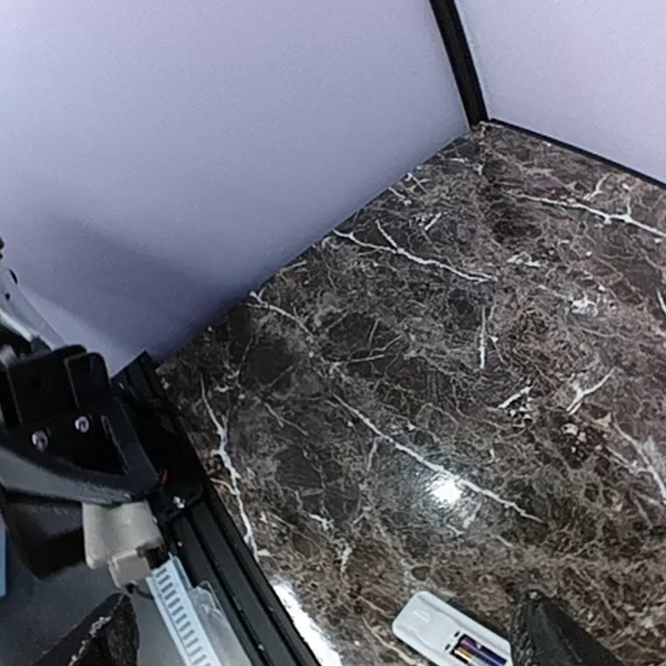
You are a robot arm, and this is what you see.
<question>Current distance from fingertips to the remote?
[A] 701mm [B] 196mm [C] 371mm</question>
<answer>[C]</answer>
